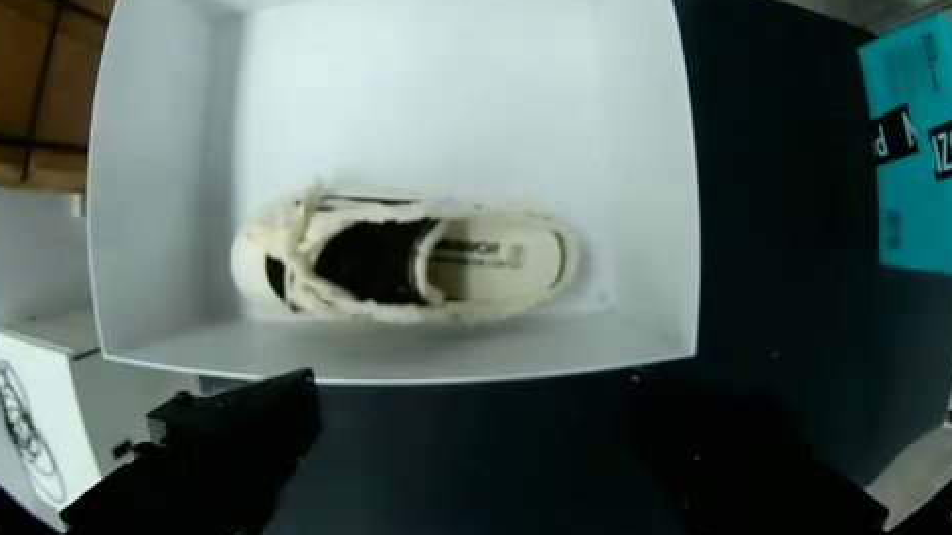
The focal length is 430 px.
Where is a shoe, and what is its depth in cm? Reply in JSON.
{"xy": [333, 256], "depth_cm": 28.2}
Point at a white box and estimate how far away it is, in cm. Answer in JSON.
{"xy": [464, 39], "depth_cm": 33.9}
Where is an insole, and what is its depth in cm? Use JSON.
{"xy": [491, 258], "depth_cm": 31.2}
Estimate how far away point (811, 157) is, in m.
0.35
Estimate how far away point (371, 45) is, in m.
0.34
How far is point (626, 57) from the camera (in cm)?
27.9
